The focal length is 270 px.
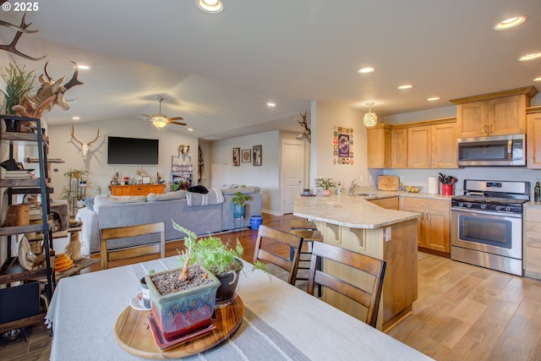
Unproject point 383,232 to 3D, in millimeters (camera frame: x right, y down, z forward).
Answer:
(858, 392, 2031)

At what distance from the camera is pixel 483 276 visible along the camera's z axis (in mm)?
3201

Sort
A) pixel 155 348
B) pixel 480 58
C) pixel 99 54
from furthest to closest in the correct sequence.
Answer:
pixel 99 54
pixel 480 58
pixel 155 348

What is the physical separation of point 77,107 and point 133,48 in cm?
435

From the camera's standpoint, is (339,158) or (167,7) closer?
(167,7)

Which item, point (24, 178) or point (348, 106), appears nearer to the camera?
point (24, 178)

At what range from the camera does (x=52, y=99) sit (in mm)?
2090

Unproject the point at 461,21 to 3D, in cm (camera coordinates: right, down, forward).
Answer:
(136, -113, 190)

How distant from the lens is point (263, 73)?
3035 millimetres

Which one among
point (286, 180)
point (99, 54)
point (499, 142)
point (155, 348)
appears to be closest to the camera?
point (155, 348)

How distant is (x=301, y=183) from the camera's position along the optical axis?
788cm

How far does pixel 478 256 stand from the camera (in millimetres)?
3494

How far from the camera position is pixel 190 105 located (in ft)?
20.6

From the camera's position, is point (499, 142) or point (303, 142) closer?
point (499, 142)

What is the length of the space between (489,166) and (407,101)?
4.83 ft

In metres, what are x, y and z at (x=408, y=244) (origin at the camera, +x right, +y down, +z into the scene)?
(1.19, 0.55, 2.29)

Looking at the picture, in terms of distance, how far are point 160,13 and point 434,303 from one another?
336 centimetres

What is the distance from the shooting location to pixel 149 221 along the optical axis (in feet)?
14.3

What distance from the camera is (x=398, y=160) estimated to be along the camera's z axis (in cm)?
478

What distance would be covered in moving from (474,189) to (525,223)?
38.5 inches

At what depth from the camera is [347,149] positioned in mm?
4598

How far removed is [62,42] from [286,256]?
335cm

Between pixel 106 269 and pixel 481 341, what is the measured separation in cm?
269
